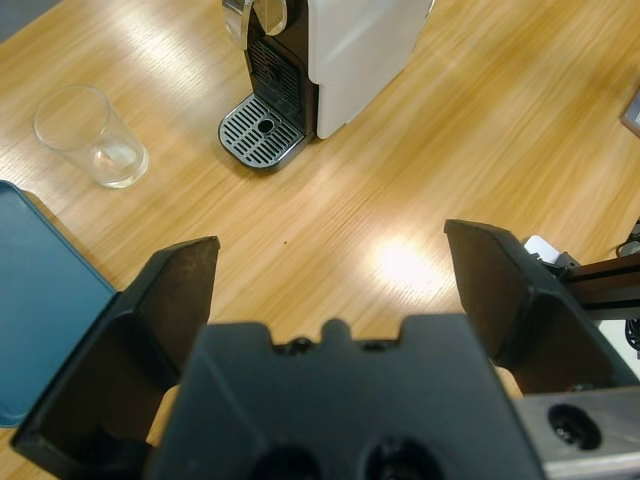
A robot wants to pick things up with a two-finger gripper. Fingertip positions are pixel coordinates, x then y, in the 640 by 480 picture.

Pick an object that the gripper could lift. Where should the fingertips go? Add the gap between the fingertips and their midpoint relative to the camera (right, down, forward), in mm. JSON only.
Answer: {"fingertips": [[55, 165], [125, 107]], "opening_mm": 90, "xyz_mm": [-241, -126, 299]}

